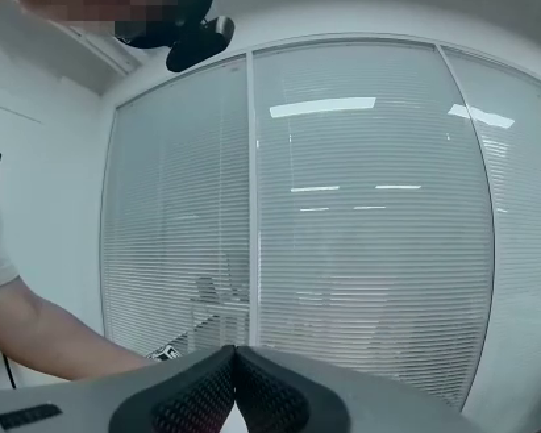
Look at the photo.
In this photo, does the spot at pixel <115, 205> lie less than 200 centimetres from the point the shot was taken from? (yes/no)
Yes.
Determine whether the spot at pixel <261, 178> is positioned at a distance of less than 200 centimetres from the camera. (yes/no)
Yes.
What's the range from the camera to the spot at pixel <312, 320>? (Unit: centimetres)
79.6 centimetres.
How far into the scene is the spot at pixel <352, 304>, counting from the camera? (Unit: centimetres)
77.7 centimetres.
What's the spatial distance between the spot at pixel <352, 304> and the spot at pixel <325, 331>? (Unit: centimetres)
16.1 centimetres.
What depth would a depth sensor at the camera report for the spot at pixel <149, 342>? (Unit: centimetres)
93.1 centimetres.
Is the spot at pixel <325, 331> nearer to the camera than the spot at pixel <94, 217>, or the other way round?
The spot at pixel <325, 331>.
